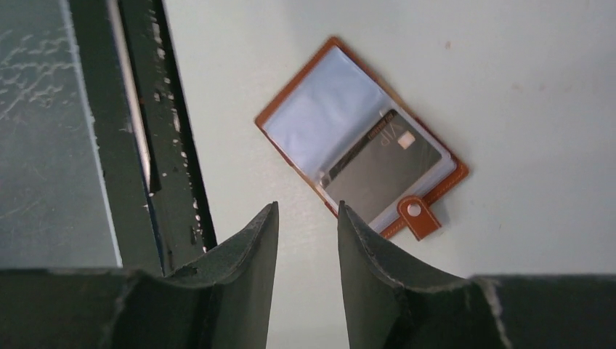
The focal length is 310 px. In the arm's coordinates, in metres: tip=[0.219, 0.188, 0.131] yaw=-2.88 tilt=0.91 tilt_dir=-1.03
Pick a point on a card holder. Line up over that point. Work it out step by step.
Card holder: at (319, 113)
Spot straight below the gripper: (353, 192)
Offset right in the image ≈ -0.029 m
Offset up in the image ≈ 0.066 m
Image right, in the arm's axes = (cos(yaw), sin(yaw)) = (cos(-2.88), sin(-2.88)) = (-0.966, -0.259)
Image up, in the arm's axes = (-sin(yaw), cos(yaw)) = (0.259, -0.966)
Move = offset right · image right + offset up · image up = -0.029 · (-0.966, -0.259) + 0.066 · (0.259, -0.966) = (0.045, -0.056) m
New position = tip + move = (0.219, 0.188) + (0.045, -0.056) = (0.264, 0.132) m
Length of the move = √(0.045² + (-0.056)²) = 0.072 m
Lined up before the move (within 0.02 m)? 0.072 ≥ 0.02, so no
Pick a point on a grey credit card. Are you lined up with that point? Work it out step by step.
Grey credit card: at (392, 156)
Spot straight below the gripper: (353, 192)
Offset right in the image ≈ 0.031 m
Offset up in the image ≈ 0.029 m
Image right, in the arm's axes = (cos(yaw), sin(yaw)) = (cos(-2.88), sin(-2.88)) = (-0.966, -0.259)
Image up, in the arm's axes = (-sin(yaw), cos(yaw)) = (0.259, -0.966)
Move = offset right · image right + offset up · image up = 0.031 · (-0.966, -0.259) + 0.029 · (0.259, -0.966) = (-0.022, -0.036) m
New position = tip + move = (0.219, 0.188) + (-0.022, -0.036) = (0.197, 0.152) m
Length of the move = √((-0.022)² + (-0.036)²) = 0.042 m
Lined up (within 0.02 m)? 0.042 ≥ 0.02, so no
